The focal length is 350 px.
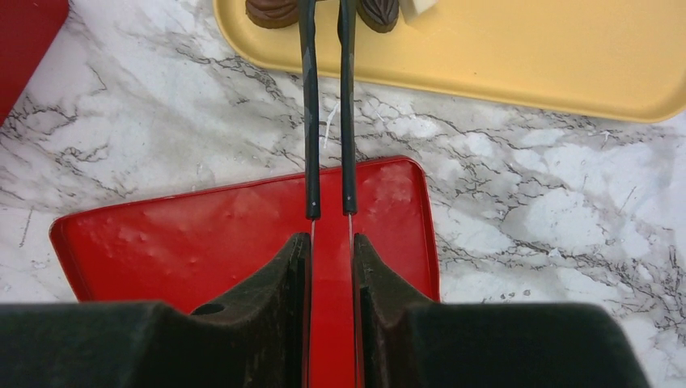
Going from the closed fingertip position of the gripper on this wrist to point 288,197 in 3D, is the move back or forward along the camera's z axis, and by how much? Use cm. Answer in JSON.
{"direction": "forward", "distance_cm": 8.9}

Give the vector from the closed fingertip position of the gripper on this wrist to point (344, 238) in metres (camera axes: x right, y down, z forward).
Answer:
(0.005, 0.011, 0.098)

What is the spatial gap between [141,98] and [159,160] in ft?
0.130

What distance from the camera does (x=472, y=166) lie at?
9.52 inches

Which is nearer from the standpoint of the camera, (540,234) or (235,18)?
(235,18)

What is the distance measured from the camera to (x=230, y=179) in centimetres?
23.4

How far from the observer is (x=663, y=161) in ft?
0.817

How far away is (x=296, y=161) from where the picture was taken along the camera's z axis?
0.767 ft

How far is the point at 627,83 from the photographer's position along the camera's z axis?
0.750 feet

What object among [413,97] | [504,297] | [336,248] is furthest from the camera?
[504,297]

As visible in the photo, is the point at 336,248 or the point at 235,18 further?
the point at 336,248

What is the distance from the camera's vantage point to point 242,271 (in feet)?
0.820

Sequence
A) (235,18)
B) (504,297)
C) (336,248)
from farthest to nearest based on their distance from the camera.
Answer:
(504,297) → (336,248) → (235,18)

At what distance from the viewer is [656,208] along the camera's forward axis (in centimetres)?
25.9

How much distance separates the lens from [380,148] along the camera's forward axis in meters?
0.235

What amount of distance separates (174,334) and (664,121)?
323 mm

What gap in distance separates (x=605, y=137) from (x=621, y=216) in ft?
0.209

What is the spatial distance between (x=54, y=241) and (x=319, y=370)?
0.679ft

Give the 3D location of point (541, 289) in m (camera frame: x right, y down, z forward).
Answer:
(0.153, 0.073, 0.272)

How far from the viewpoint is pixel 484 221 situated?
253mm

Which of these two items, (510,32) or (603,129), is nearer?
(510,32)

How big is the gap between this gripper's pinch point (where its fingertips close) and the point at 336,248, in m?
0.102

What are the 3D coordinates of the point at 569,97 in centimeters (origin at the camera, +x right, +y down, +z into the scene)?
(14.8, -6.5, 22.9)

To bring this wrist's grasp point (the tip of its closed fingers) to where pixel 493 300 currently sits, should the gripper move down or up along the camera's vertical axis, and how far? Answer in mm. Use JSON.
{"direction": "down", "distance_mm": 63}

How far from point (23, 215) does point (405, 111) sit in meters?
0.263

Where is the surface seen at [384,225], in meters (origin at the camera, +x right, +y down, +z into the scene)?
(0.028, 0.021, 0.247)

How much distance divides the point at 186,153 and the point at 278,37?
0.310 ft
